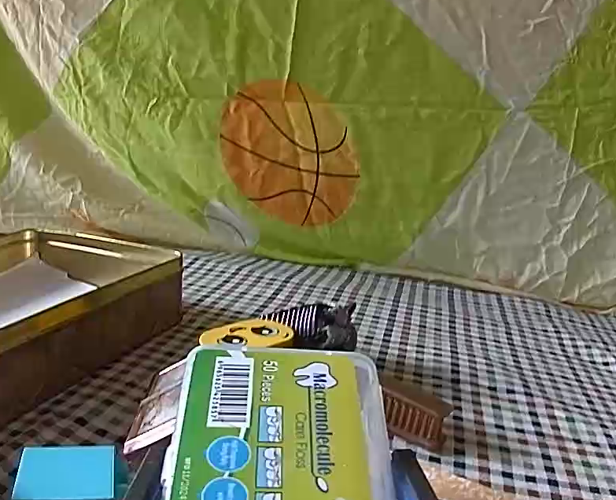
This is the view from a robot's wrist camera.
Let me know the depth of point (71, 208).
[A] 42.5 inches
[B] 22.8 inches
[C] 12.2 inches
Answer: B
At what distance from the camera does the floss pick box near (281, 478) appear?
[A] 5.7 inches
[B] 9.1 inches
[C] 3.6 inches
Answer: C
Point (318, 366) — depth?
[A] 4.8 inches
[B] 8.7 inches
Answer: A
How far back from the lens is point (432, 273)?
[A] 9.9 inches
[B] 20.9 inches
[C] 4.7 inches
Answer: B
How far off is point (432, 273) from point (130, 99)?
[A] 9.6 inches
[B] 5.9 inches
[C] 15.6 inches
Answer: C
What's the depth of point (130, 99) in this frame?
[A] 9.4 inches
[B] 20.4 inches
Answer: B
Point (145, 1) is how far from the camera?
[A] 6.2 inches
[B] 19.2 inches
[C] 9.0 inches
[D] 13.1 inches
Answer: B
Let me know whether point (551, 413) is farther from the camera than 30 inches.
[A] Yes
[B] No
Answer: B
